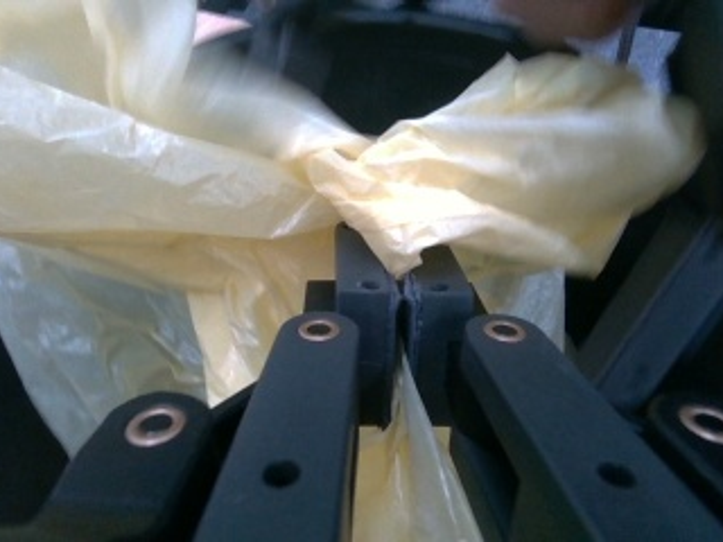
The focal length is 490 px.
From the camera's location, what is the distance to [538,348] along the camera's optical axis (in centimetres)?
7.5

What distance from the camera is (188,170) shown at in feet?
0.340

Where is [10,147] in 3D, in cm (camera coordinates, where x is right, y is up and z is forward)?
(-7.2, 2.5, 9.9)

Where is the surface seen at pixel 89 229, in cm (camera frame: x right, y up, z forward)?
(-6.5, 1.0, 11.5)

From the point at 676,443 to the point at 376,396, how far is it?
48mm

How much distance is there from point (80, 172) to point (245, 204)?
1.38 inches

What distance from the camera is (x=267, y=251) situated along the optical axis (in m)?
0.133

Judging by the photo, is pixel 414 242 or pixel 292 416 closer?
pixel 292 416

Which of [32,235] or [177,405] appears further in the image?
[32,235]

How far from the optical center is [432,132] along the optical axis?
0.109 metres

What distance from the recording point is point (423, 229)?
100 millimetres

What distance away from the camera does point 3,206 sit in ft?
0.351

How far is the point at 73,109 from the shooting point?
0.326 feet

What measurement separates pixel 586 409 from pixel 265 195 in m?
0.077

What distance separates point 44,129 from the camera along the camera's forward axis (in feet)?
0.325

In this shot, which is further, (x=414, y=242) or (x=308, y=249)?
(x=308, y=249)

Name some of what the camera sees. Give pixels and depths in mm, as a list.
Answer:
- knot (355,170): 106 mm

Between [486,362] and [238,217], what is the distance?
0.067m
